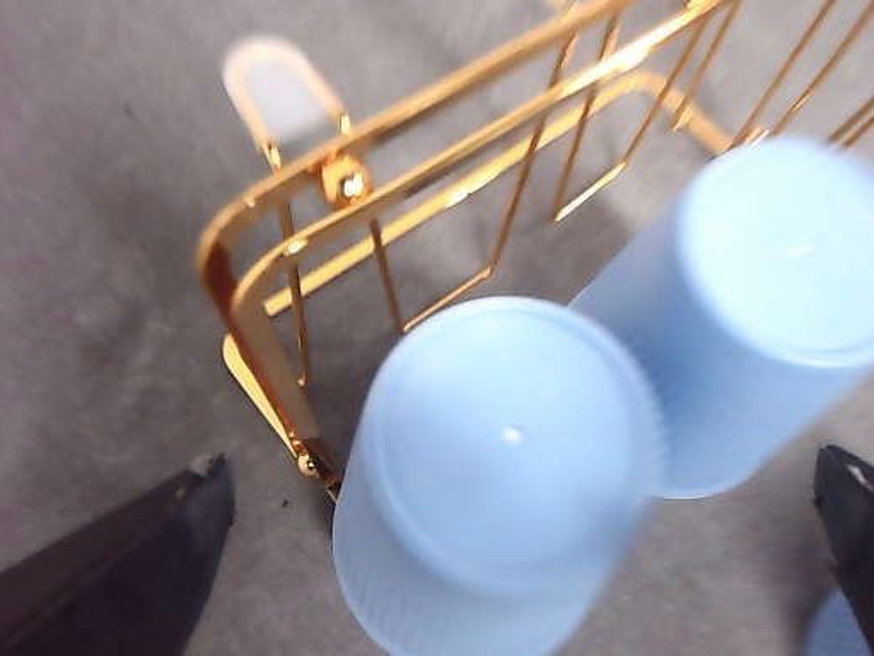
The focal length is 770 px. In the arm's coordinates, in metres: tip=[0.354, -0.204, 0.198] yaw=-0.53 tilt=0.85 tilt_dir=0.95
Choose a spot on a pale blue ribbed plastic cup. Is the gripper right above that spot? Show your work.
Pale blue ribbed plastic cup: at (504, 467)
Spot straight below the gripper: (519, 502)
Gap right in the image ≈ -0.003 m
Gap up in the image ≈ 0.007 m
Image right, in the arm's axes = (cos(yaw), sin(yaw)) = (cos(-0.53), sin(-0.53)) = (0.863, -0.506)
Image up, in the arm's axes = (-sin(yaw), cos(yaw)) = (0.506, 0.863)
Move = gap right * image right + gap up * image up = -0.003 * (0.863, -0.506) + 0.007 * (0.506, 0.863) = (0.001, 0.008) m
Goal = tip + move = (0.354, -0.204) + (0.001, 0.008) = (0.355, -0.196) m
Length of the move = sqrt(0.001^2 + 0.008^2) = 0.008 m
Lined up (within 0.02 m)? 0.008 < 0.02, so yes
